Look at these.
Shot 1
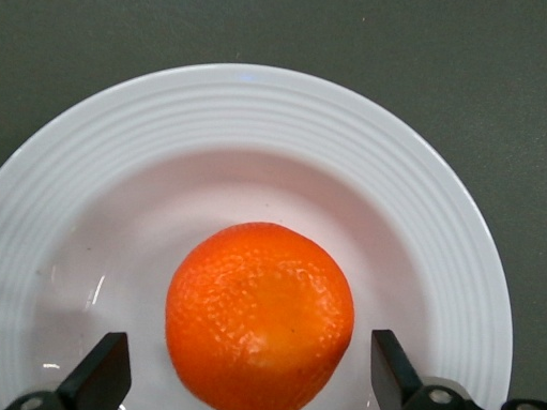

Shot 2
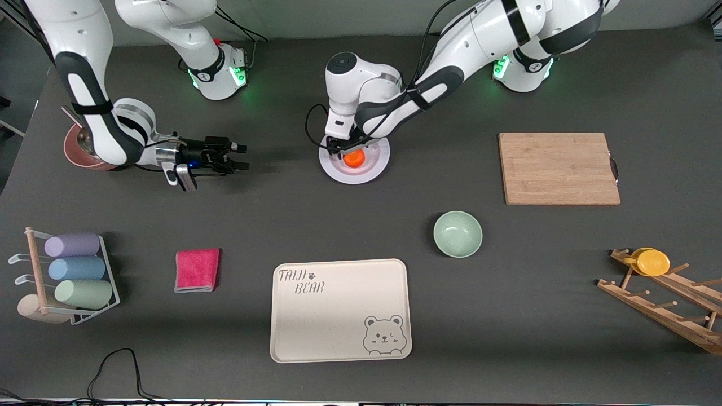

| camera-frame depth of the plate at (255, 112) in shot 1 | 155 millimeters |
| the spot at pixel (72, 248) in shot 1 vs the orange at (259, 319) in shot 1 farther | the spot at pixel (72, 248) in shot 1 |
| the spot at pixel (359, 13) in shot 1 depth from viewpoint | 186 millimeters |
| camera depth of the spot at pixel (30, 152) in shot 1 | 152 millimeters |
